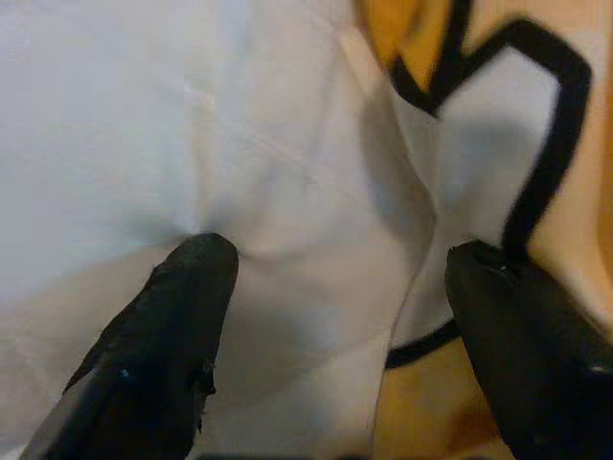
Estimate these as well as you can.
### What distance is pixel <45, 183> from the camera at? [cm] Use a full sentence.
In camera coordinates, pixel <45, 183> has a depth of 8.5 centimeters.

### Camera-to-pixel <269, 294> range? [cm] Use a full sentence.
The range from the camera to pixel <269, 294> is 10.8 centimeters.

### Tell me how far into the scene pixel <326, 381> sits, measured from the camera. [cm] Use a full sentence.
In camera coordinates, pixel <326, 381> has a depth of 11.7 centimeters.

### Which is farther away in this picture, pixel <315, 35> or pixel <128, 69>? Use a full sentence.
Of pixel <315, 35> and pixel <128, 69>, the camera is farther from pixel <315, 35>.

